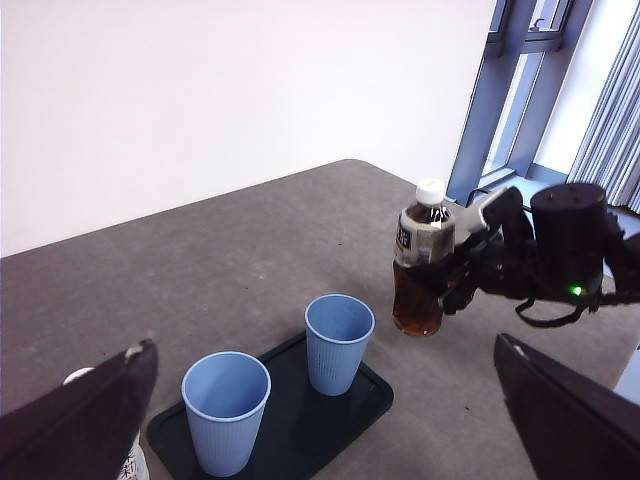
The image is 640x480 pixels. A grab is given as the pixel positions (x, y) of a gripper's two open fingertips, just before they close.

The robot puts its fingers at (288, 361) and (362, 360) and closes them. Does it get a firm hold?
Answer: No

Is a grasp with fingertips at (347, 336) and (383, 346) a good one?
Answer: Yes

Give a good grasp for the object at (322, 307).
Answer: [[305, 352], [376, 347]]

